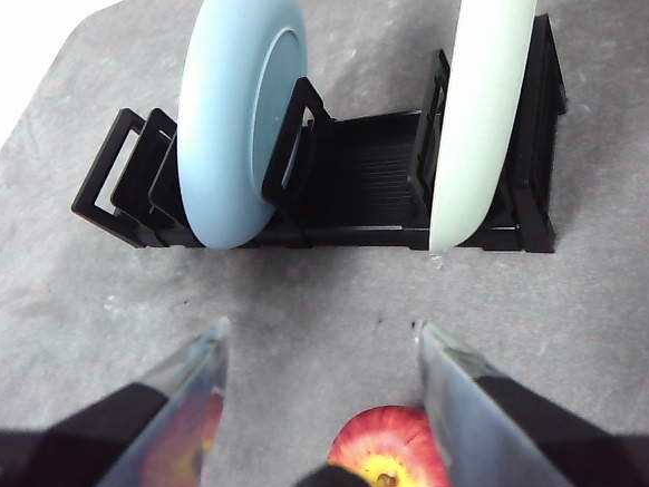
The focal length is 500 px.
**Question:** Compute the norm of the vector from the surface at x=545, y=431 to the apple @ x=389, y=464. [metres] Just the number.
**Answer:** 0.175

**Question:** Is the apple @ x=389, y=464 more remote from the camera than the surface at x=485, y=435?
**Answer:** yes

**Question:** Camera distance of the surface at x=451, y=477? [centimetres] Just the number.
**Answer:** 11.0

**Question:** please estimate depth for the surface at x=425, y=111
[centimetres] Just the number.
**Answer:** 31.1

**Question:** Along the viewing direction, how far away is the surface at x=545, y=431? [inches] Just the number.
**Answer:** 3.2

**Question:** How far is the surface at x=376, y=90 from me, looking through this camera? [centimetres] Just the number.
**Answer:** 44.9

